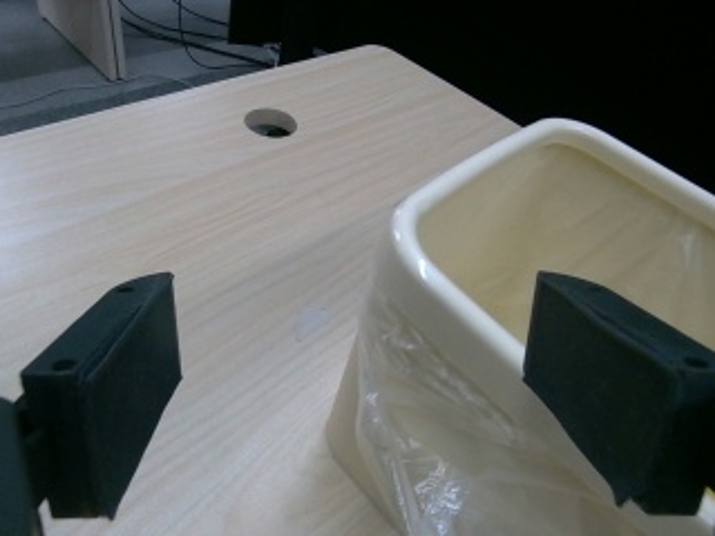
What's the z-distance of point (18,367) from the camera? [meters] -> 0.244
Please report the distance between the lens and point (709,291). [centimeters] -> 23.3
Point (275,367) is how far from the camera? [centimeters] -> 28.2
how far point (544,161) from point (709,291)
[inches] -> 3.7
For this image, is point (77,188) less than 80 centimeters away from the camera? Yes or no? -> Yes
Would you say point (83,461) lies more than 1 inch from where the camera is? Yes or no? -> Yes
